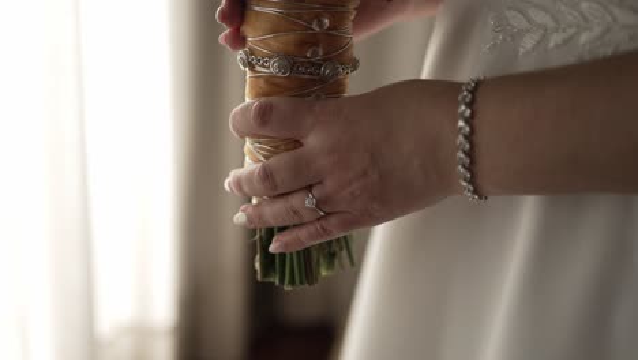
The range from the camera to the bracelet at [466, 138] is 47.5 centimeters.
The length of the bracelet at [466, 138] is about 5.9 centimeters.
